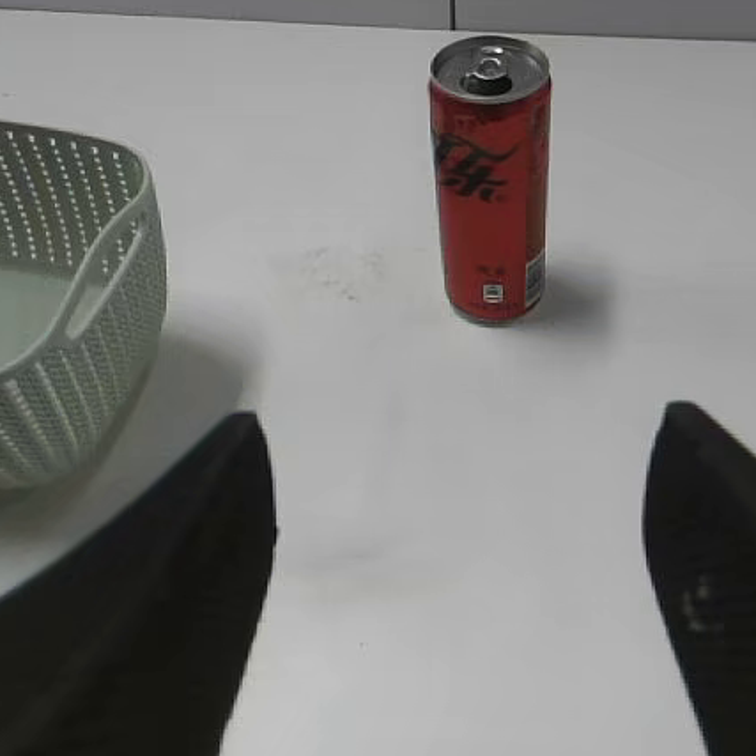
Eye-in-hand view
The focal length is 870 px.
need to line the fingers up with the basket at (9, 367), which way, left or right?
left
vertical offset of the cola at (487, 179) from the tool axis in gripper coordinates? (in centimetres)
3.8 down
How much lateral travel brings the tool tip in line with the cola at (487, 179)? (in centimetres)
1.5 to the right
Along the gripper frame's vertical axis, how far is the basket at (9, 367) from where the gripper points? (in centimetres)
7.1 down
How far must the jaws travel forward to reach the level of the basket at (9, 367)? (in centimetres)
16.6
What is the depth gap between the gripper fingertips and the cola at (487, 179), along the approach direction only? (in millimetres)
273
